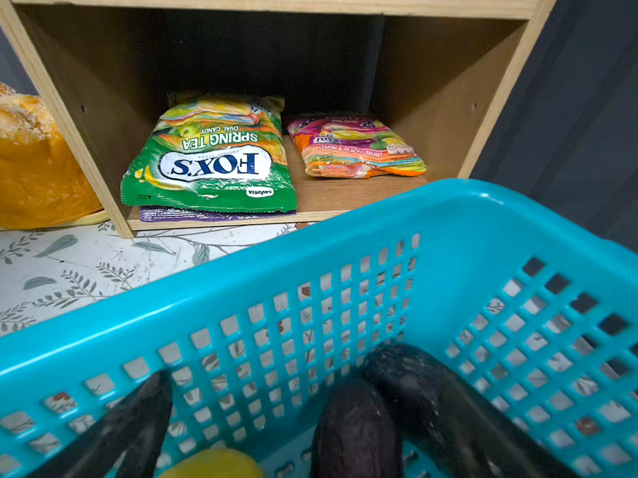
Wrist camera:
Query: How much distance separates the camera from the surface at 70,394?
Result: 7.9 cm.
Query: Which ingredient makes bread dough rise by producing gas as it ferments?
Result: Yeast
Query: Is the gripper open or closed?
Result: The gripper is open, with its two dark fingers spread well apart.
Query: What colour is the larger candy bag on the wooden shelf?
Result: Mostly green
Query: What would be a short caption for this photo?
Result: Plastic basket in front of candy bags on a shelf
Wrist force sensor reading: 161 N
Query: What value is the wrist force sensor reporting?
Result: 161 N
